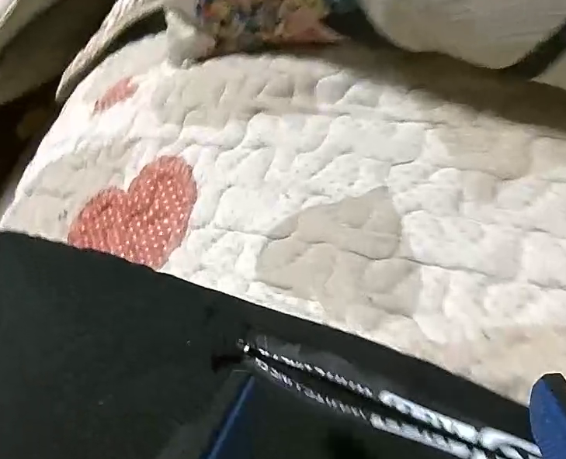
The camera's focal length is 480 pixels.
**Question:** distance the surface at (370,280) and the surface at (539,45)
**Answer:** 10.8 cm

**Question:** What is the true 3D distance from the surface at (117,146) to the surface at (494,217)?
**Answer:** 23.4 cm

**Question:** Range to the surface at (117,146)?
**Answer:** 29.7 cm

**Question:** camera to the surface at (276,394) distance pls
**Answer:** 15.5 cm

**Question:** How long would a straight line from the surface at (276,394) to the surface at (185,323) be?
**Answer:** 5.3 cm

